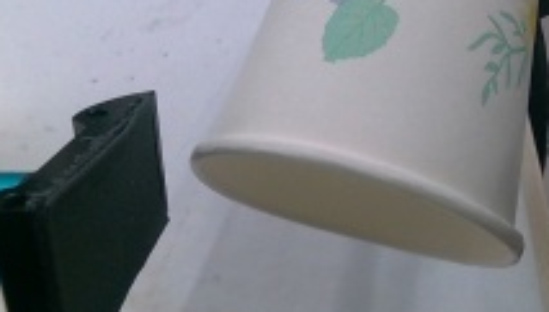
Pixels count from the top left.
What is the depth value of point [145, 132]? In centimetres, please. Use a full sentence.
Measured from the camera, point [145, 132] is 10.0 centimetres away.
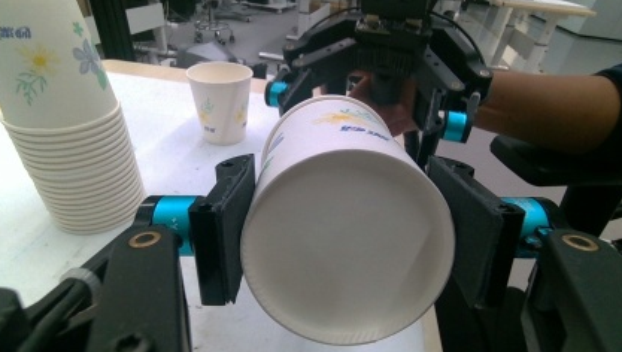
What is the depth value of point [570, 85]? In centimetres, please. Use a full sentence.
Measured from the camera, point [570, 85] is 30.2 centimetres away.
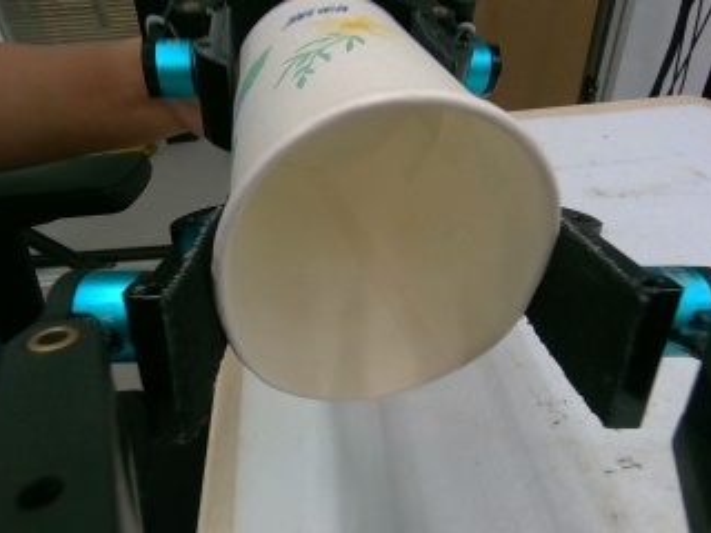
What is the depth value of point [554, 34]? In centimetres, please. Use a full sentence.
Measured from the camera, point [554, 34] is 175.4 centimetres away.
